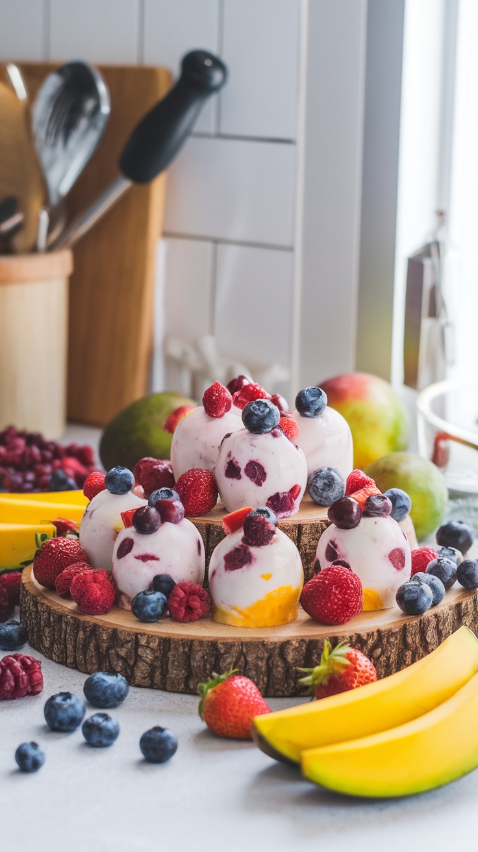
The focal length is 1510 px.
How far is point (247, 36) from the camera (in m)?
1.358
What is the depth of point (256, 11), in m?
1.346
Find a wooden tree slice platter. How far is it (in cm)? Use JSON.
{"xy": [228, 645], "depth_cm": 86.7}
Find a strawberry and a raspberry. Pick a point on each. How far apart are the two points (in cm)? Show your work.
Strawberry: at (338, 671), depth ≈ 84.8 cm
Raspberry: at (333, 595), depth ≈ 87.2 cm
Difference across the image ≈ 3.9 cm
Depth difference = 87.2 - 84.8 = 2.4 cm
Straight-line distance = √(difference across the image² + depth difference²) = √(3.9² + 2.4²) = 4.6 cm
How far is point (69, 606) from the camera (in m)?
0.914
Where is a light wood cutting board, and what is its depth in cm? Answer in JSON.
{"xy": [112, 259], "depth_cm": 145.2}
